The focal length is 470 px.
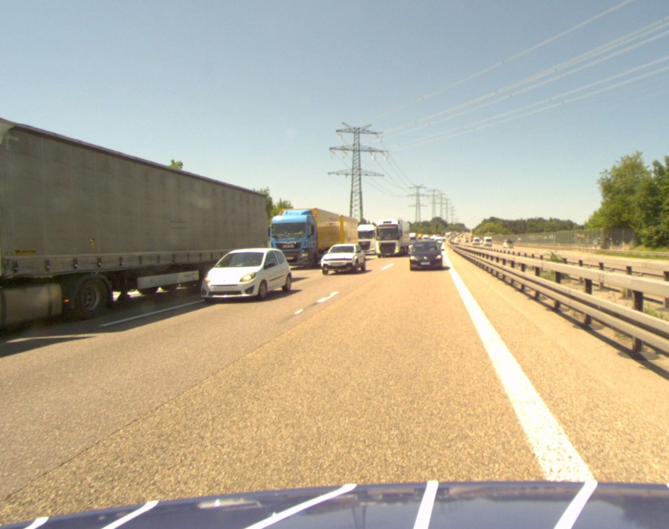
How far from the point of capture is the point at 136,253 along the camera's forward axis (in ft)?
44.1

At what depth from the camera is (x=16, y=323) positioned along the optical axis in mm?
10232

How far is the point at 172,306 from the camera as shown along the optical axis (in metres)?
14.7

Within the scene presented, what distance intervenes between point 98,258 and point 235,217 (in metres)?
7.56

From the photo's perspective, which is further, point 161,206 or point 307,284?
point 307,284

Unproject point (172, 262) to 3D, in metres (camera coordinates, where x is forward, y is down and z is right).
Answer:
(14.95, -0.10, -4.41)

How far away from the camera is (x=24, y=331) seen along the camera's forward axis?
11779mm

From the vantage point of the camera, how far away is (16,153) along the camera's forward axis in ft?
33.2

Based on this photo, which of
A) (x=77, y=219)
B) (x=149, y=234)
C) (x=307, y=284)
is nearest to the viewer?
(x=77, y=219)

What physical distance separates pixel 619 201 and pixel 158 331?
66.2 metres

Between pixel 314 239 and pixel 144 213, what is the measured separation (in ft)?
57.1

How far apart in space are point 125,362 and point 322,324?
3.57 meters

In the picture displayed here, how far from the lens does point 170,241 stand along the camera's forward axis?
1500 cm

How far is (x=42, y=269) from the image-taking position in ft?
35.0

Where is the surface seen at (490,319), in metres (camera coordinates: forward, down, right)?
(9.26, 1.15, 3.30)

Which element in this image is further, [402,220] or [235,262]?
[402,220]

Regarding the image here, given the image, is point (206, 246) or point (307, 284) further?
point (307, 284)

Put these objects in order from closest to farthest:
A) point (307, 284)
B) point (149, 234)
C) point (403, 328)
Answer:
point (403, 328) < point (149, 234) < point (307, 284)

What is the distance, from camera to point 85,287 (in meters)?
11.8

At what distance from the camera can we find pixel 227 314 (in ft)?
40.4

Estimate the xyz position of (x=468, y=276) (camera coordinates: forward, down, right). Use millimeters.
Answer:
(20291, 544, 6190)

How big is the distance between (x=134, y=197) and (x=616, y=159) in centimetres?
6921

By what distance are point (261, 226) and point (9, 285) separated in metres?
12.4
